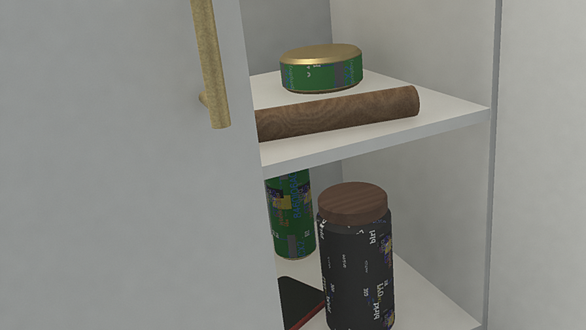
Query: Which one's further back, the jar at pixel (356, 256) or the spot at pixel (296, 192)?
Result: spot at pixel (296, 192)
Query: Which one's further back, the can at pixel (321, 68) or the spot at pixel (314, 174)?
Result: spot at pixel (314, 174)
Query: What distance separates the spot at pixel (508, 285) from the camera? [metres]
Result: 0.467
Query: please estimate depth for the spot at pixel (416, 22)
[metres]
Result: 0.486
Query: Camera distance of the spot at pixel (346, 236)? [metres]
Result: 0.452
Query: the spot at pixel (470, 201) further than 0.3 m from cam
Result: yep
